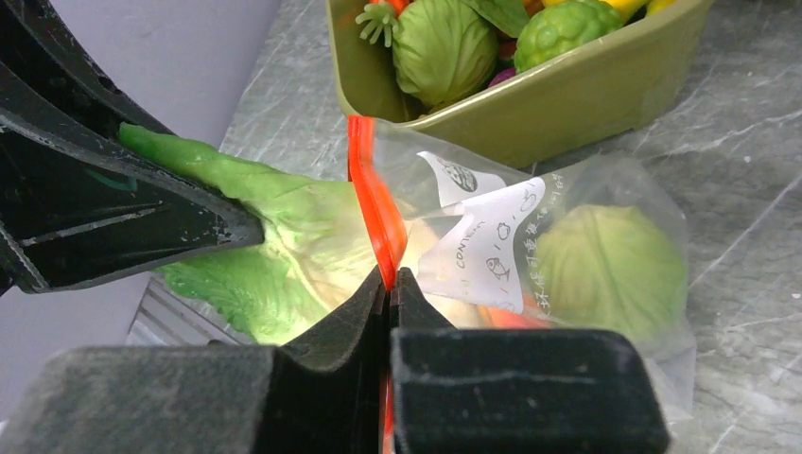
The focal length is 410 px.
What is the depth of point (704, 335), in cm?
30.8
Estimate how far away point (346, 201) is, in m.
0.175
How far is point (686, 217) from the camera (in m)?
0.333
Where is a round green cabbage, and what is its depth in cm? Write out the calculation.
Pixel: (444, 37)
Edges: (392, 53), (496, 53)
Apparent span = 496 - 392 = 104 px
Physical span ≈ 9.5 cm
Depth = focal length · physical span / apparent span = 410 · 9.5 / 104 = 37.5 cm
